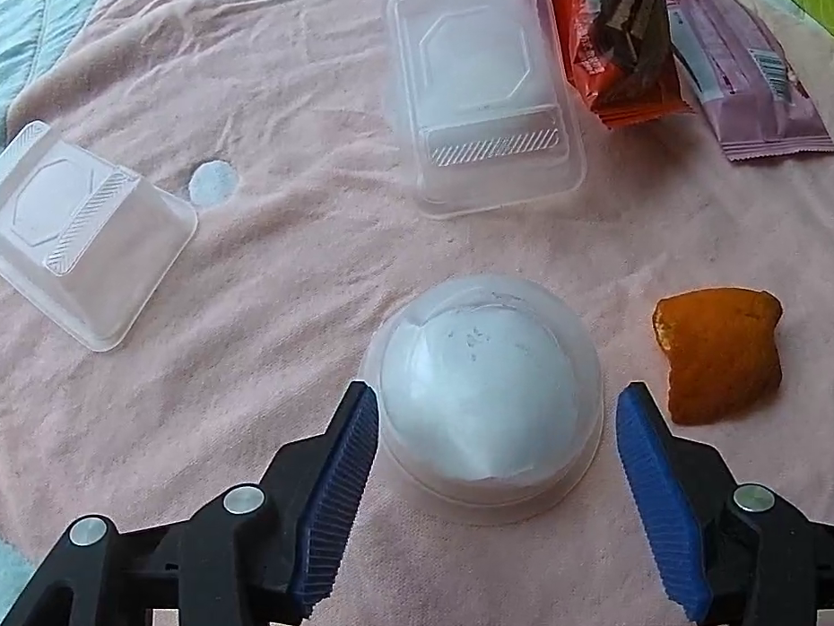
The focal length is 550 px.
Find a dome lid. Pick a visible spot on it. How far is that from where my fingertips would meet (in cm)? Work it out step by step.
Where the fingertips would meet: at (491, 400), depth ~ 13.1 cm
Dome lid: at (486, 395), depth ~ 12.2 cm
Forward = object depth - fingertip depth = 12.2 - 13.1 = -0.9 cm
Right of the fingertips ~ -0.1 cm
Down from the fingertips ~ -0.3 cm
Straight-line distance = sqrt(forward**2 + right**2 + down**2) = sqrt((-0.9)**2 + (-0.1)**2 + (-0.3)**2) = 1.0 cm
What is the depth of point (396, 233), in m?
0.173
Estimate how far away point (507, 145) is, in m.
0.157
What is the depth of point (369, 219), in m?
0.174
